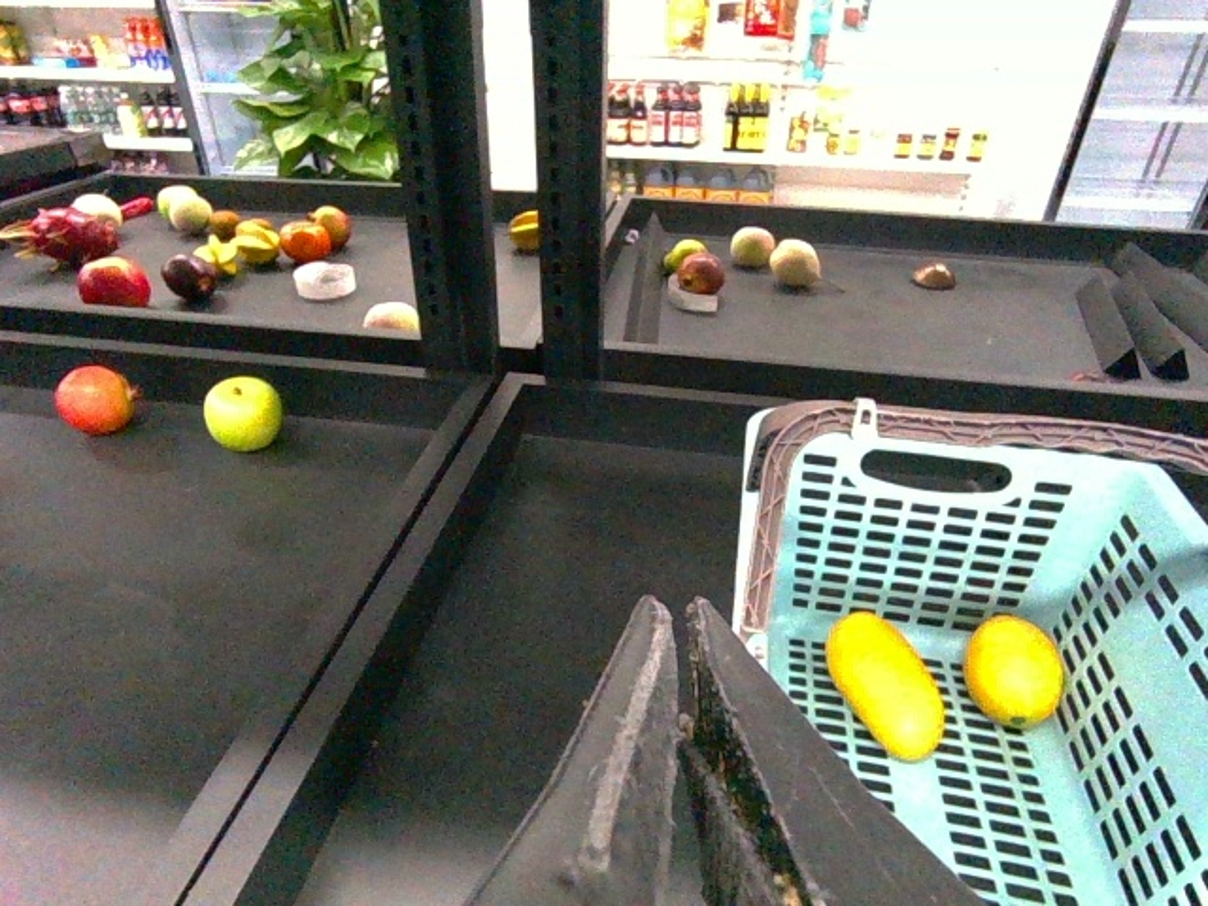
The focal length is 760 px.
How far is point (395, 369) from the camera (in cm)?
89.7
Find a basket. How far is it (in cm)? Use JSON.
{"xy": [1135, 565], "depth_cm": 50.6}
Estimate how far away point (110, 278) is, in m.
1.140
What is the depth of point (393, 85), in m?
0.721
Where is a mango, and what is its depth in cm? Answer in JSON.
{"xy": [884, 684], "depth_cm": 53.8}
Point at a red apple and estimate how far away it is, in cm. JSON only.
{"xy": [97, 399], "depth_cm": 86.4}
